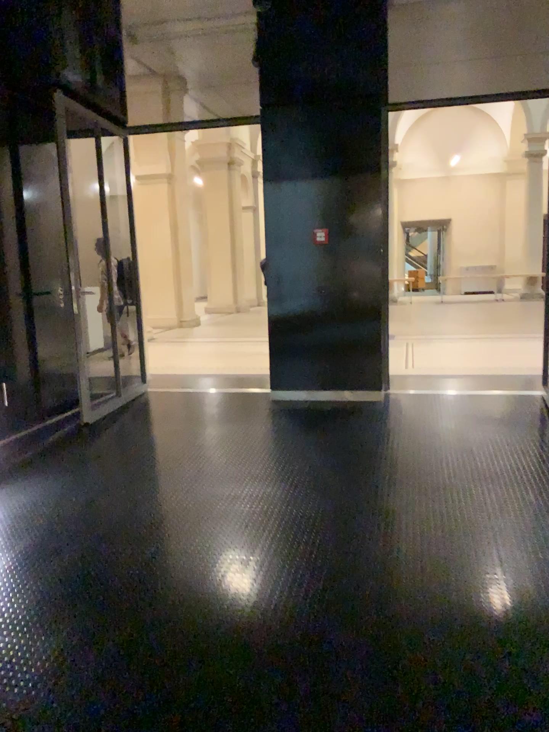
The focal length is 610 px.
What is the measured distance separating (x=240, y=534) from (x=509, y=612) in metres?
1.31

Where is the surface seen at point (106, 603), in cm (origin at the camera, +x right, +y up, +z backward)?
(-72, -102, -258)

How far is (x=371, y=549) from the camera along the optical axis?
115 inches

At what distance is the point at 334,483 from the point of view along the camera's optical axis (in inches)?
145

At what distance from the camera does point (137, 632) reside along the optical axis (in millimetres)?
2383

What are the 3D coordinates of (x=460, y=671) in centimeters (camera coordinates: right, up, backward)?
(63, -105, -208)

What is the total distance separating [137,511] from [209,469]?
2.28 feet

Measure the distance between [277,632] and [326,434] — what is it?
2.30m

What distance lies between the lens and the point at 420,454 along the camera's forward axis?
4.07m

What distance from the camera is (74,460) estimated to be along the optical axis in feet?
14.6

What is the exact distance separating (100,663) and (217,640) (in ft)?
1.41

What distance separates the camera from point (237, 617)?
2.44 meters

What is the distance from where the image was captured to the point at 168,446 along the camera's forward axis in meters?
4.58

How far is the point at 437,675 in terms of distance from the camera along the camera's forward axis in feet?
6.82

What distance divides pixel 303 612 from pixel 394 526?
844mm

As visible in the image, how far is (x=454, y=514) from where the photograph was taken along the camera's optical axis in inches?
126

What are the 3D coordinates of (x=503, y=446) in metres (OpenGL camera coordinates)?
(1.55, -0.56, -4.15)

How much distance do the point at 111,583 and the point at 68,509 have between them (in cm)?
94
